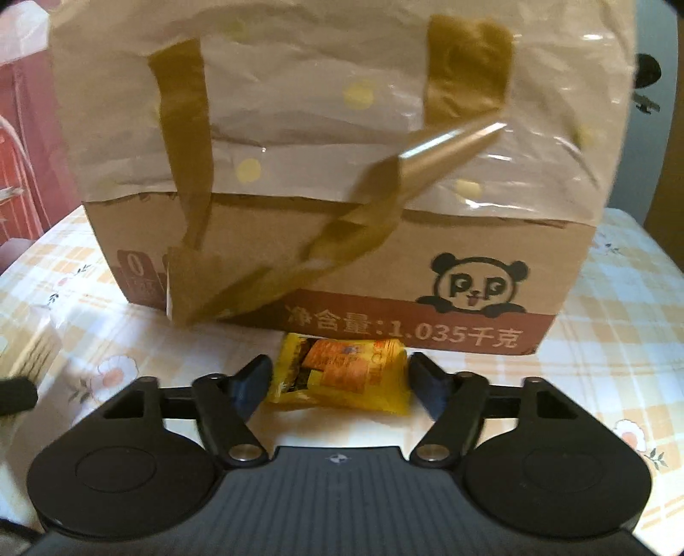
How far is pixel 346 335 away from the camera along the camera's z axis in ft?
0.564

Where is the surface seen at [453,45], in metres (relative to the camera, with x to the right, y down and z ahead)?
(0.037, -0.075, 0.076)

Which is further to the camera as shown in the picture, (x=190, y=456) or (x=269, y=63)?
(x=269, y=63)

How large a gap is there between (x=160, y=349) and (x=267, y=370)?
102 mm

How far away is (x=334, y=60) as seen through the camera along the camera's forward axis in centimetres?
8.8

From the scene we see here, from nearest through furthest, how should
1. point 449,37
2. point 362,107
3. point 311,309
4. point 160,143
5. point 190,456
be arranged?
point 190,456 → point 449,37 → point 362,107 → point 160,143 → point 311,309

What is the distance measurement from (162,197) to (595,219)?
0.656 feet

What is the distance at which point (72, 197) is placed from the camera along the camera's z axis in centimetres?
41.6

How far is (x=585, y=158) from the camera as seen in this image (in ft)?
0.283

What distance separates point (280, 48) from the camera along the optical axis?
0.087 metres

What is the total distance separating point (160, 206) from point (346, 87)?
0.356 feet

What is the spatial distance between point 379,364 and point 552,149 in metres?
0.114

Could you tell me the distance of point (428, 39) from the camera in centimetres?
7.7

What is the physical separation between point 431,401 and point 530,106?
0.357 ft

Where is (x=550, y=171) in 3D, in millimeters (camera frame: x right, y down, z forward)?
(79, -41, 94)

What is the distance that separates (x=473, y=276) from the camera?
13.2cm

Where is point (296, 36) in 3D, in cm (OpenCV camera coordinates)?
(-1.4, -8.2, 8.3)

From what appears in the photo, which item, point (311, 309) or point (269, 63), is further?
point (311, 309)

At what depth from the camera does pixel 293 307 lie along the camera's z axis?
0.167 m

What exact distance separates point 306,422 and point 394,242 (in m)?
0.092

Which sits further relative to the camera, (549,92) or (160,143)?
(160,143)

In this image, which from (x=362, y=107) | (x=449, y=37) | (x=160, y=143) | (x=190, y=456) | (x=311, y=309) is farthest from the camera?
(x=311, y=309)

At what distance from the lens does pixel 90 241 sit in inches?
11.71
